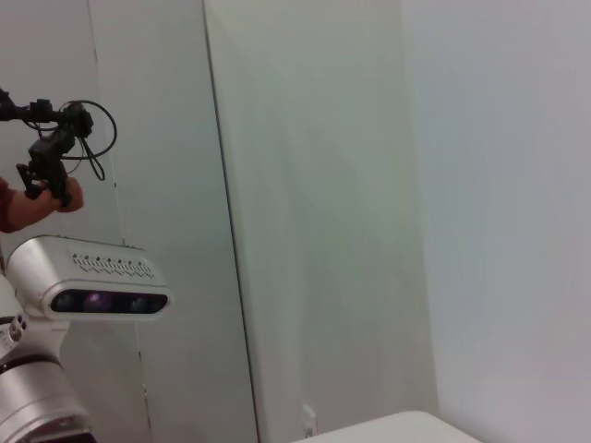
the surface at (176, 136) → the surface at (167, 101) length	11.0 centimeters
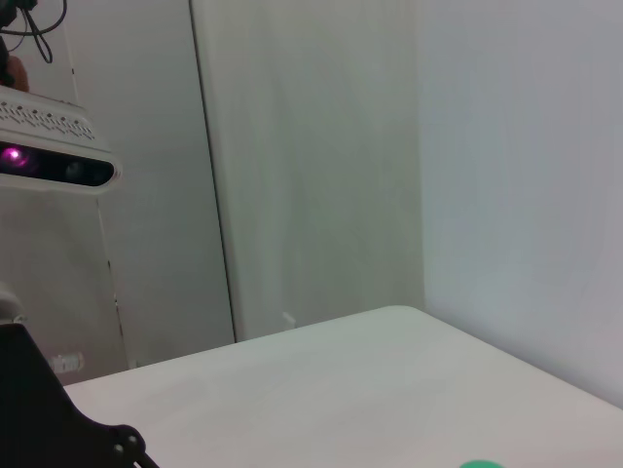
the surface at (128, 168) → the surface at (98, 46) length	34.5 centimeters
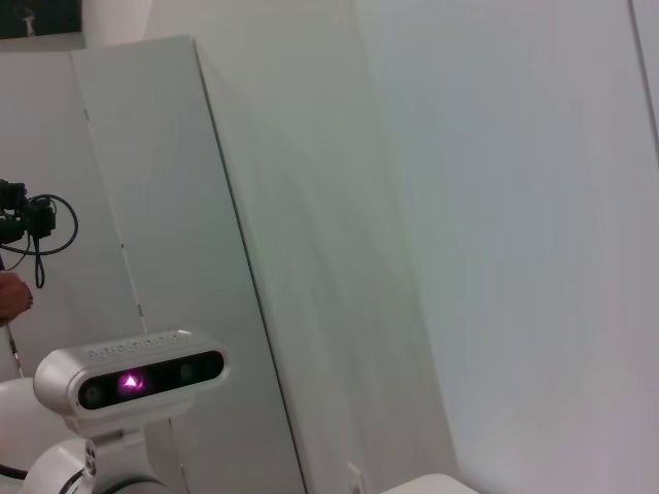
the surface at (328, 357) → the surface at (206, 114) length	84.4 centimeters
